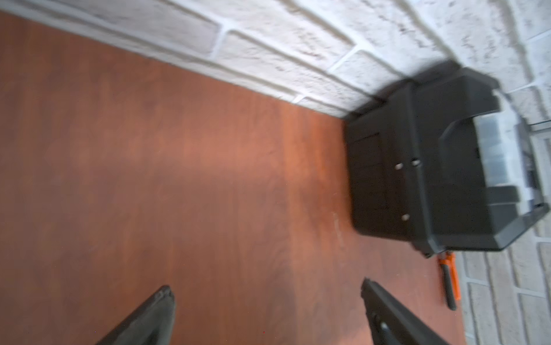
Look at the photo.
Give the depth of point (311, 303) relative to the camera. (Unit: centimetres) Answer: 26.7 cm
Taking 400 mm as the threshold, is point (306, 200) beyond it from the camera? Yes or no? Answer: no
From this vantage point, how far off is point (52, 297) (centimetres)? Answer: 13.9 cm
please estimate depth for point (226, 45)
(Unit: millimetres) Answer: 206 mm
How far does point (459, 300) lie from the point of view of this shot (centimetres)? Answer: 53.1 cm
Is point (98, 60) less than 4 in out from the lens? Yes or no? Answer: no
